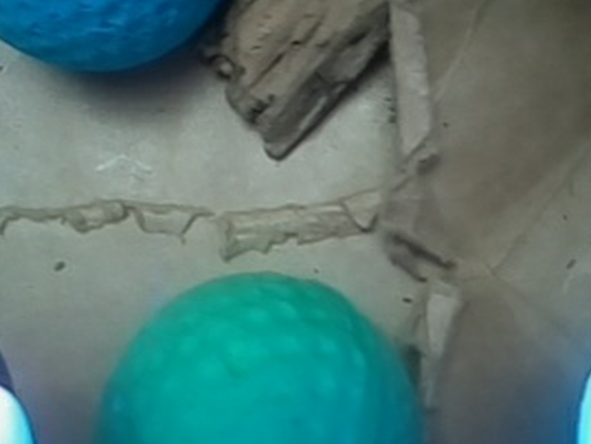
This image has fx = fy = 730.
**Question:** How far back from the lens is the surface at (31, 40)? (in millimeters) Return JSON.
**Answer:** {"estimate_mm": 89}

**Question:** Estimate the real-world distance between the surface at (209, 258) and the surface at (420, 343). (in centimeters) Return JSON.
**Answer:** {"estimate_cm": 3.4}

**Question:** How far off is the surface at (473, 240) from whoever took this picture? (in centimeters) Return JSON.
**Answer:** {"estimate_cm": 11.2}

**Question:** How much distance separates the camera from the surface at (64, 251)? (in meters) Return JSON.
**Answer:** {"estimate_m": 0.114}

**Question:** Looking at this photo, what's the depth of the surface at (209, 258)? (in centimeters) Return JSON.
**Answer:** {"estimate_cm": 11.5}

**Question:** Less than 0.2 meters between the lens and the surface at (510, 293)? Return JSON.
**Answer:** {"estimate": true}

